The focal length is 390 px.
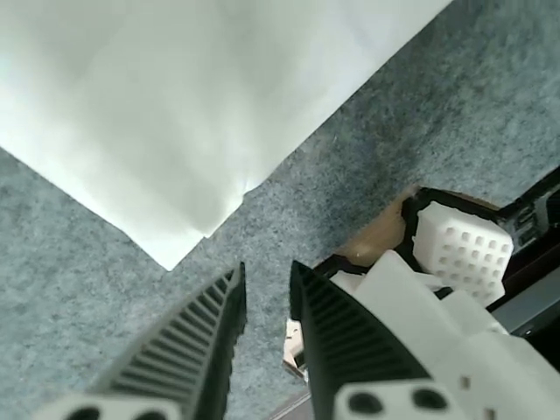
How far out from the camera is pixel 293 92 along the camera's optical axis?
0.445 ft

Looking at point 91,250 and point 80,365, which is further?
point 80,365

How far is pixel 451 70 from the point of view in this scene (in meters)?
0.155

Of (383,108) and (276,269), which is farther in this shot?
(276,269)

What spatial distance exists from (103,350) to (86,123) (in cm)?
10.4

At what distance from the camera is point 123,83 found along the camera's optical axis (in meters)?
0.118

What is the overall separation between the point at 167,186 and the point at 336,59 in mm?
73

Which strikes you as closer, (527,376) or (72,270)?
(527,376)

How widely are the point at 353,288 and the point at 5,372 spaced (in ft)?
0.509

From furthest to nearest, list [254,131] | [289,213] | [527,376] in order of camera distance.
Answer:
[289,213] > [254,131] > [527,376]

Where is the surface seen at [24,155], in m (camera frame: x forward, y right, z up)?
(0.120, -0.077, 0.017)

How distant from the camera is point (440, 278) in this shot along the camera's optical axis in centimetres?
19.6

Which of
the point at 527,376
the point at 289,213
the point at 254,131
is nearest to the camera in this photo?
the point at 527,376

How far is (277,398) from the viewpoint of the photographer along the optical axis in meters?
0.239

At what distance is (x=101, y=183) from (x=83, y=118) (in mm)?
22

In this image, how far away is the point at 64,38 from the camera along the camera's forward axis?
0.108m

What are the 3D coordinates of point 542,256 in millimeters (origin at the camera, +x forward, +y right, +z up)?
(319, 212, -36)

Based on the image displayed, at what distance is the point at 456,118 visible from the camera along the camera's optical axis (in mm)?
168

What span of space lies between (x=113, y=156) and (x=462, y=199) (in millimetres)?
160

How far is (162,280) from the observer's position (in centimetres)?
16.3

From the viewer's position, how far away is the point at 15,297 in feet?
0.480

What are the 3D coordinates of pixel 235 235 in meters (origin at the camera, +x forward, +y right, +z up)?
(0.160, -0.017, -0.010)

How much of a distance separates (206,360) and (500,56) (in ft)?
0.517
